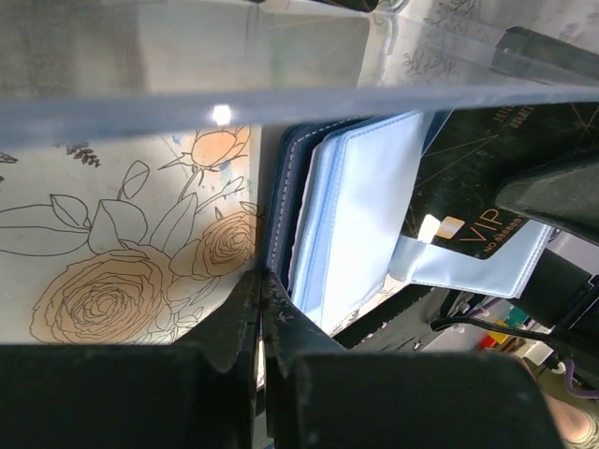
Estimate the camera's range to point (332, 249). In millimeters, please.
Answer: 154 mm
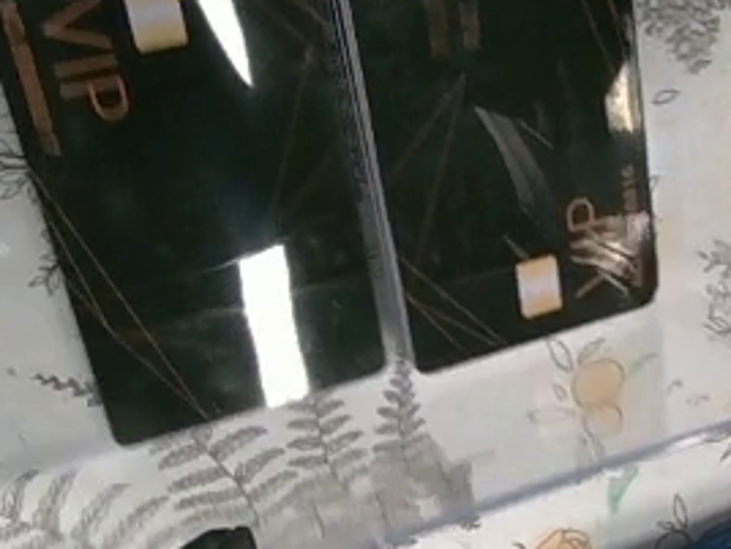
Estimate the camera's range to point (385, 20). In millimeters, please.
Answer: 222 mm
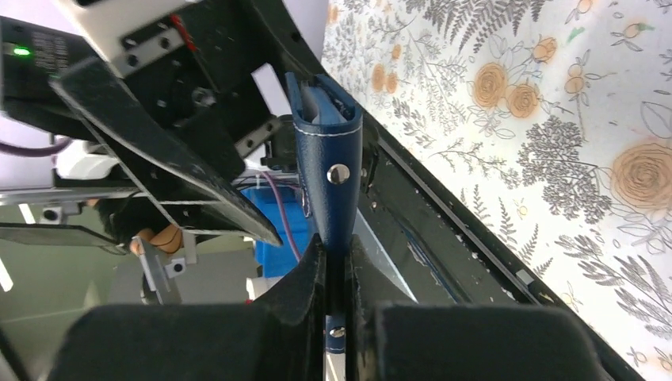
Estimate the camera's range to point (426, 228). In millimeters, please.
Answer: 414 mm
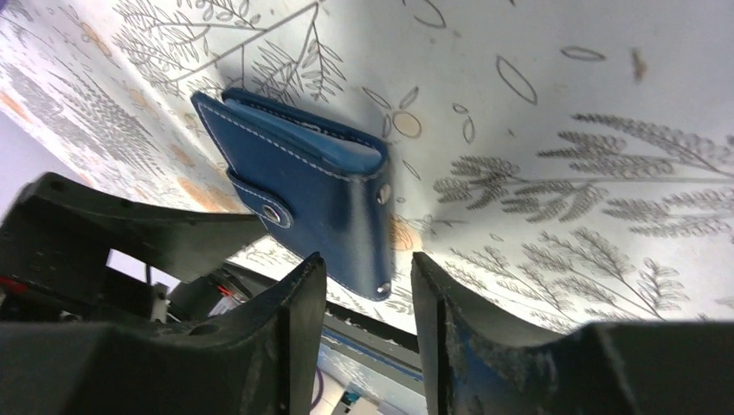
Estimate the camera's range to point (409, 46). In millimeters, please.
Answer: 87 mm
